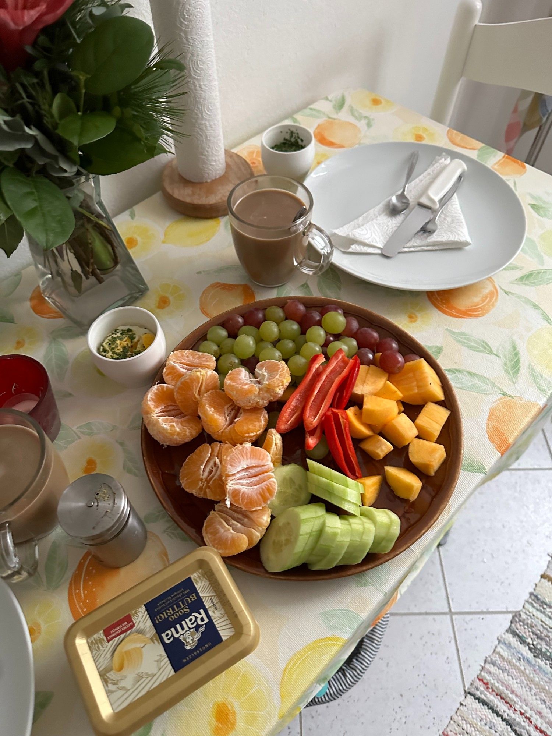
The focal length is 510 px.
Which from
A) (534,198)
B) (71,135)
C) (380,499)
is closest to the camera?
(71,135)

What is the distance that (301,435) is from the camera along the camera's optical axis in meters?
0.71

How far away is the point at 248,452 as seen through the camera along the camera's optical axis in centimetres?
61

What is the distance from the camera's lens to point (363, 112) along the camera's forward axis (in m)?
1.21

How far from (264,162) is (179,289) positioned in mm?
328

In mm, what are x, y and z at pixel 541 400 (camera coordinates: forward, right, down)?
(757, 394, 48)

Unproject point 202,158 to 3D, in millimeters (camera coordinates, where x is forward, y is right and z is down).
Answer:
(973, -141, -400)

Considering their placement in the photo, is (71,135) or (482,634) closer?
(71,135)

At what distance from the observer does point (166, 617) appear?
1.63ft

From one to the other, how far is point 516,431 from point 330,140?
765mm

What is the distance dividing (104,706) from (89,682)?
2cm

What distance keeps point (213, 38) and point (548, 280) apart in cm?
75

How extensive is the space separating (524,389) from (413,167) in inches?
20.4

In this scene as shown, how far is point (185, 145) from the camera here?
37.6 inches

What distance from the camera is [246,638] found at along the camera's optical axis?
483 mm

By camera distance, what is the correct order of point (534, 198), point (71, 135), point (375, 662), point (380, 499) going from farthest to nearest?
point (375, 662)
point (534, 198)
point (380, 499)
point (71, 135)

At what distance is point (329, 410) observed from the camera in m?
0.69

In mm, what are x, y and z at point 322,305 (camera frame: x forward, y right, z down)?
(831, 76, -102)

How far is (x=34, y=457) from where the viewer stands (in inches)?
23.3

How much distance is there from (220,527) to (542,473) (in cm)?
126

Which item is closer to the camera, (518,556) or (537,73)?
(537,73)

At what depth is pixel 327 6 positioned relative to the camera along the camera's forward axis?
1129mm

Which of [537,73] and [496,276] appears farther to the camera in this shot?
[537,73]
